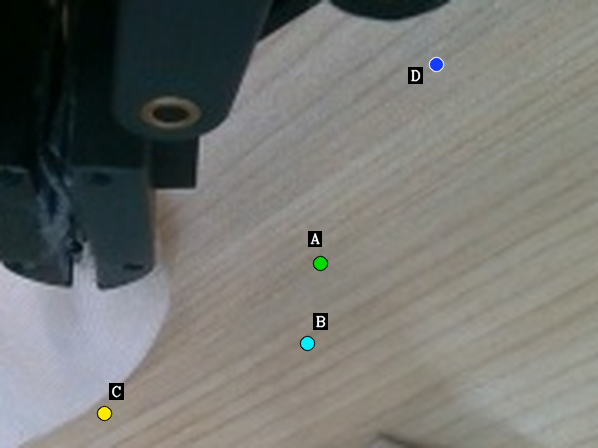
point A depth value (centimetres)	12.7
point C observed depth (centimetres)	13.9
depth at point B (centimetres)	13.5
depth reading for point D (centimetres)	11.2
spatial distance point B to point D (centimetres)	5.4
